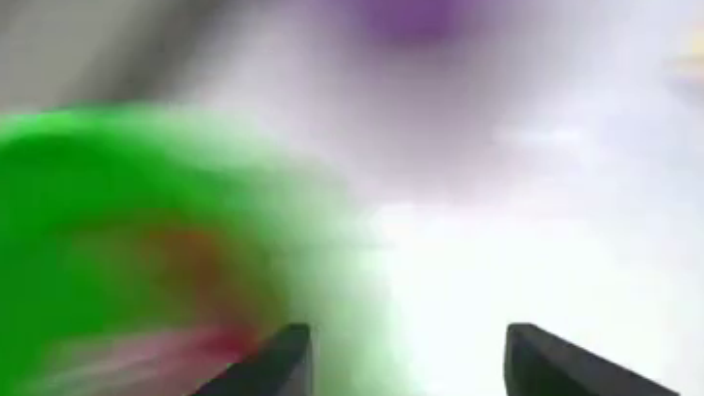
### Estimate how far the green bucket at (22, 286) sits to the left or right of the gripper tips.
Left: 5.2 in.

### i need the depth for the green bucket at (22, 286)
Approximately 8.9 in.

